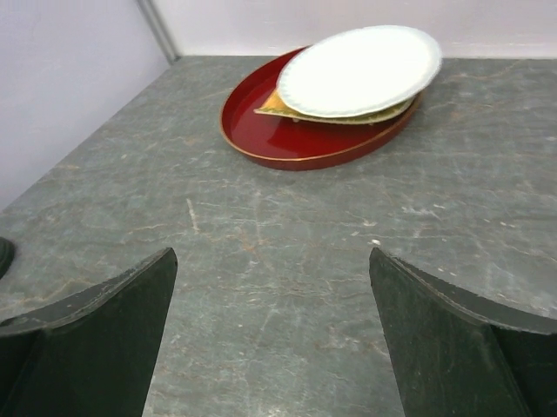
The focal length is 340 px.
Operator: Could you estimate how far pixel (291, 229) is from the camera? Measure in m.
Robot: Pixel (291, 229) has a depth from the camera of 0.380 m.
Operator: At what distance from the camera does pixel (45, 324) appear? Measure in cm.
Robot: Pixel (45, 324) is at a depth of 7.2 cm.
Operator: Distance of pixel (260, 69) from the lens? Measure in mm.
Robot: Pixel (260, 69) sits 594 mm from the camera.
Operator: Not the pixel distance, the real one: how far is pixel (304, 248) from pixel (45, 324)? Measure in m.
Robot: The distance separating pixel (304, 248) and pixel (45, 324) is roughly 0.299 m.
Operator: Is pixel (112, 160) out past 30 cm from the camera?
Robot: Yes
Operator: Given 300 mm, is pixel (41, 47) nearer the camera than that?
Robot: No
